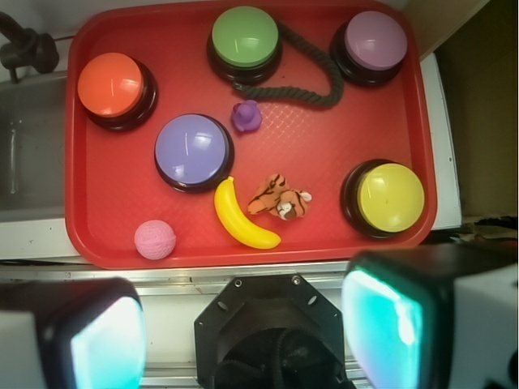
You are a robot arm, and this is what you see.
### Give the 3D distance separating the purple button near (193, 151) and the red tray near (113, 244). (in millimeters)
approx. 135 mm

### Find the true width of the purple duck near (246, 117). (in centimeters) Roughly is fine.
approx. 3 cm

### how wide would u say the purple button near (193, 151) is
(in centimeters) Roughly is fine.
approx. 8 cm

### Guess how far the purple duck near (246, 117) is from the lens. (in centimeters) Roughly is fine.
approx. 28 cm

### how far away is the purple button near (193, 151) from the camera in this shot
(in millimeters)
approx. 272 mm

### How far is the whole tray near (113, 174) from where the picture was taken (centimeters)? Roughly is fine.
approx. 29 cm

